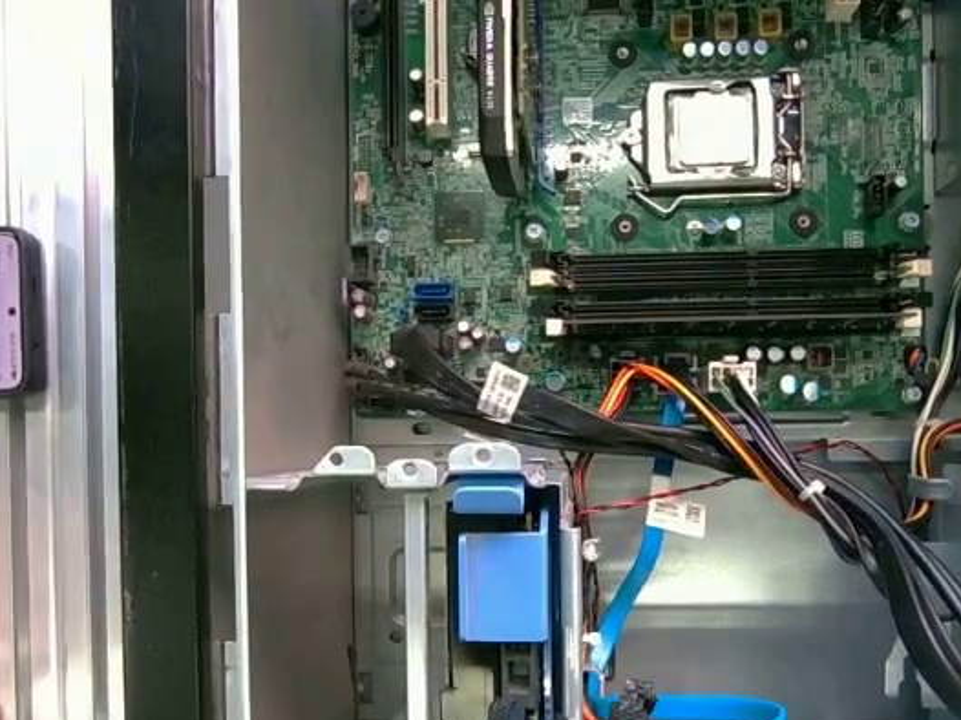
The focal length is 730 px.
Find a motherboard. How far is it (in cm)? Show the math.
Location: (603, 183)
Opposite edges: (351, 206), (923, 206)
Size in pixels = 923 − 351 = 572 px
Real size ≈ 24.3 cm
Depth = focal length × real size / size in pixels = 730 × 24.3 / 572 = 31.0 cm
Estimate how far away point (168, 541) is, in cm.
16.2
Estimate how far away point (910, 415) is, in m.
0.306
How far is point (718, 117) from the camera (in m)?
0.301
